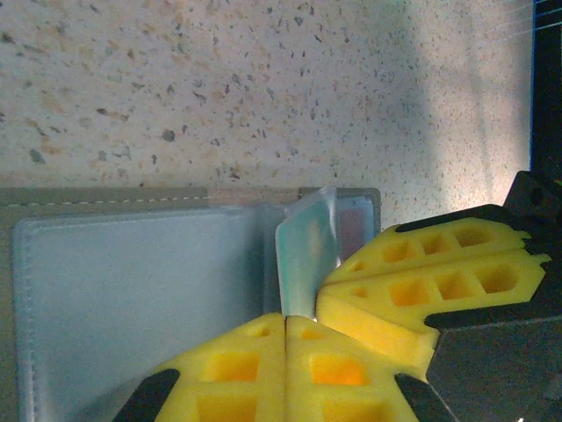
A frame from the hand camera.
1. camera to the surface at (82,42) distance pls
7.6 cm
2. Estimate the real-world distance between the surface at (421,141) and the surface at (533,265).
13.2 cm
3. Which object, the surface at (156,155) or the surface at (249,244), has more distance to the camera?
the surface at (249,244)
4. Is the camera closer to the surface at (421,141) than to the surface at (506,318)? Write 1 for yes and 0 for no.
0
